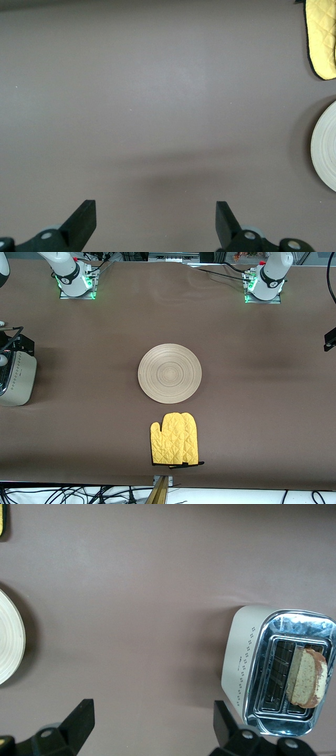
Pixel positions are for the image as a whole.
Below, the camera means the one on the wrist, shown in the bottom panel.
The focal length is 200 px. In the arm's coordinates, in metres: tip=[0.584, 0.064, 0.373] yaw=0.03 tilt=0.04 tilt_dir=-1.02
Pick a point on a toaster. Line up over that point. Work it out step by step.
Toaster: pixel (247, 661)
Going straight down, the gripper lands at: (160, 632)
Gap right in the picture ≈ 0.171 m
Gap up in the picture ≈ -0.038 m
Picture right, in the arm's axes = (cos(yaw), sin(yaw)) = (cos(0.03), sin(0.03)) = (1.000, 0.030)
Picture up, in the arm's axes = (-sin(yaw), cos(yaw)) = (-0.030, 1.000)
Move = gap right × picture right + gap up × picture up = 0.171 × (1.000, 0.030) + (-0.038) × (-0.030, 1.000) = (0.172, -0.033) m
New position = tip + move = (0.584, 0.064) + (0.172, -0.033) = (0.756, 0.031) m
Length of the move = √(0.172² + (-0.033)²) = 0.175 m
Lined up before the move (within 0.02 m)? 0.175 ≥ 0.02, so no
